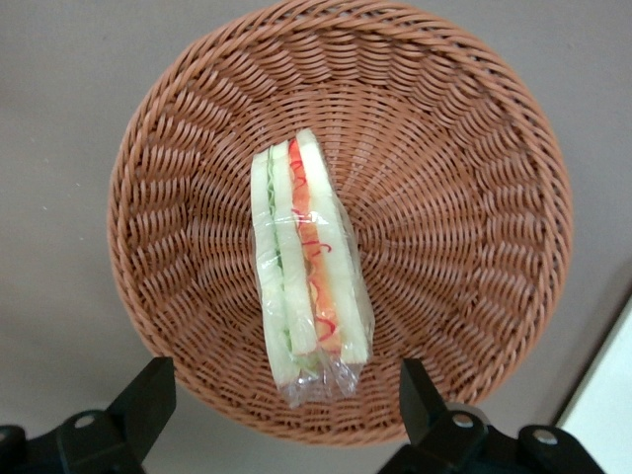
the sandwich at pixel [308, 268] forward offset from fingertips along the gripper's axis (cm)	4.3
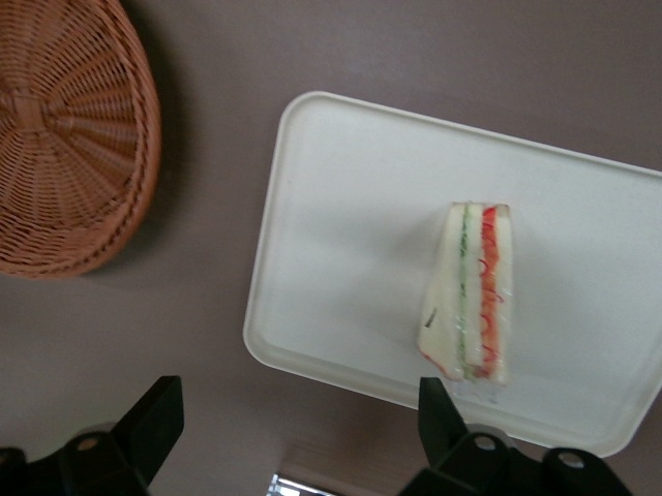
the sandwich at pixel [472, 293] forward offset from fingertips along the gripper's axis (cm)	13.3
